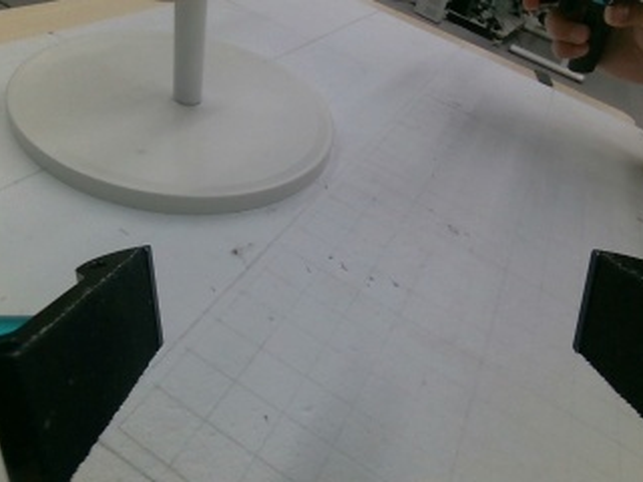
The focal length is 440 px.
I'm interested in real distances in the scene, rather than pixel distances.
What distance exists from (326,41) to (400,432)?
41.9 centimetres

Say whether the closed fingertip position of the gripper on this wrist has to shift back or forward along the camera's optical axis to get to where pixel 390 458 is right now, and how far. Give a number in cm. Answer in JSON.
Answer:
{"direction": "forward", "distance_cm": 5.8}

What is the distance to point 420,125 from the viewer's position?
38.8cm

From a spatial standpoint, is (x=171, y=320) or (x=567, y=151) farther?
(x=567, y=151)

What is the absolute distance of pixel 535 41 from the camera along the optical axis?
3565 millimetres

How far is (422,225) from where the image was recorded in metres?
0.284

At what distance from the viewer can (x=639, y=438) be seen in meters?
0.207

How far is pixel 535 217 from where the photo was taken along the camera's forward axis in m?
0.328

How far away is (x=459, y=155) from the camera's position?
0.366 metres

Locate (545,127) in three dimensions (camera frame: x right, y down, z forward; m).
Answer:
(0.240, -0.122, 0.463)

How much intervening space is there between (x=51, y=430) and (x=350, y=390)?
142 millimetres

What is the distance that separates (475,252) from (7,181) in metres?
0.269

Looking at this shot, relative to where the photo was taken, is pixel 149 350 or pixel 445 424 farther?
pixel 445 424

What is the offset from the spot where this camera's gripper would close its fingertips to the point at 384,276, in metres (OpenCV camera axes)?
(0.025, 0.013, 0.130)

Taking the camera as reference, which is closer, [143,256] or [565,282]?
[143,256]

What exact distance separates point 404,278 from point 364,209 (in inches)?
2.27

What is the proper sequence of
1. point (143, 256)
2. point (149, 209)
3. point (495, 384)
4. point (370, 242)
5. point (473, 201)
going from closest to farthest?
point (143, 256) < point (495, 384) < point (149, 209) < point (370, 242) < point (473, 201)

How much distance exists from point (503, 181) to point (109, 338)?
342 mm

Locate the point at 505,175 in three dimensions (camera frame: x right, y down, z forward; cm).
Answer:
(15.4, -5.5, 36.3)

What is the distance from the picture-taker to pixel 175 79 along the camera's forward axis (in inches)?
11.21

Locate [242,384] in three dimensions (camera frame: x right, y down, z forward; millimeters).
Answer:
(-32, 58, 177)

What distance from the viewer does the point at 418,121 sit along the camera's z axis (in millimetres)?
394

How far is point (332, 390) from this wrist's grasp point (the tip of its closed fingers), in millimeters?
93

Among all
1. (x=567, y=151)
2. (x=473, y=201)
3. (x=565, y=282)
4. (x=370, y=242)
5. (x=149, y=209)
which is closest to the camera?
(x=149, y=209)

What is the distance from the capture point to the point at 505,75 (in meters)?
0.551

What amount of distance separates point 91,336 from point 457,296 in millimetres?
211

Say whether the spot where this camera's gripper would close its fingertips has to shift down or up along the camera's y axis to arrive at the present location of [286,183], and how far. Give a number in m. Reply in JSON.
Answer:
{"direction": "up", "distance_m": 0.041}
